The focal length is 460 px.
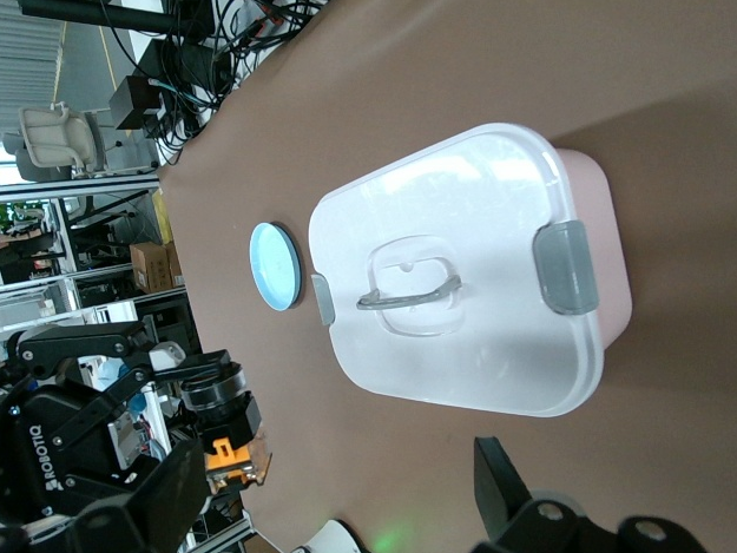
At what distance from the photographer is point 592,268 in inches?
12.41

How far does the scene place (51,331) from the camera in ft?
0.809

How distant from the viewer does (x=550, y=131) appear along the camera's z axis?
1.509 ft

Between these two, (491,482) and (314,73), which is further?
(314,73)

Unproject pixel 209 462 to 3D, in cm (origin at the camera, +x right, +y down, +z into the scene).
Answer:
(-8.7, 10.2, 24.9)

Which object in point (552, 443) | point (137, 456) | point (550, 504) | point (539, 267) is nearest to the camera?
point (550, 504)

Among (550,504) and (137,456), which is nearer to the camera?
(550,504)

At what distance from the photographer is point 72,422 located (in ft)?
0.801

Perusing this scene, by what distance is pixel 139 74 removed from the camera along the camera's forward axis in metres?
1.146

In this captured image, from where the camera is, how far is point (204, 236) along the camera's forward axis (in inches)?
48.23

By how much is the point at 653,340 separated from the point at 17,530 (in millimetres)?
477

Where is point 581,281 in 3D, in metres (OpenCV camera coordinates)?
(0.147, 0.003, 0.313)

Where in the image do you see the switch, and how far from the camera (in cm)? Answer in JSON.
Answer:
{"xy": [232, 452], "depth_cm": 24.9}

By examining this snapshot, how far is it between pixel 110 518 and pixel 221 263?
1.127 metres

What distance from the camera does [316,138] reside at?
75.5 cm

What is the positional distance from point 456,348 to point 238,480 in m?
0.227

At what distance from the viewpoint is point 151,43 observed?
108.1 cm

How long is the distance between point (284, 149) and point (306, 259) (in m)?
0.207
